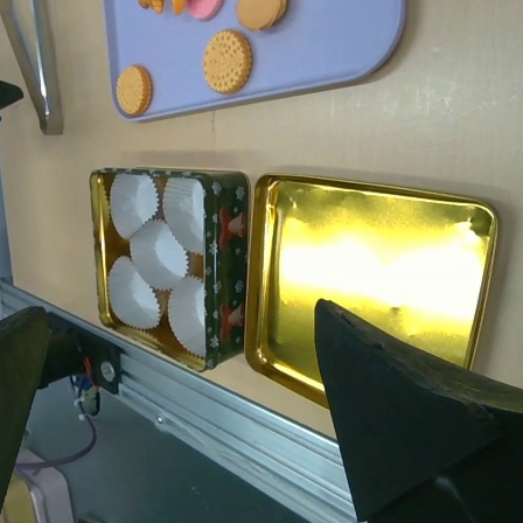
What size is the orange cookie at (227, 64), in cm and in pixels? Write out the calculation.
Real size ≈ 4.8 cm
Edge pixels: (227, 29), (227, 92)
Size in the image = 92 − 29 = 63 px
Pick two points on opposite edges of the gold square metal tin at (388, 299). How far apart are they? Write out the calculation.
Real size ≈ 17.7 cm
Edge pixels: (248, 283), (482, 310)
Size in the image = √((482 − 248)² + (310 − 283)²) = 236 px
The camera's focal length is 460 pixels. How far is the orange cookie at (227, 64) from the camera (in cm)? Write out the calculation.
Distance = focal length × real size ÷ size in the image = 460 × 4.8 ÷ 63 = 35.0 cm
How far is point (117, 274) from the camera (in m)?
0.503
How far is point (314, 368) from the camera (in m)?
0.374
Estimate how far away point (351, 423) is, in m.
0.113
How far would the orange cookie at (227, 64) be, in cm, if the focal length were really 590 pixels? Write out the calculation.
Distance = focal length × real size ÷ size in the image = 590 × 4.8 ÷ 63 = 45.0 cm
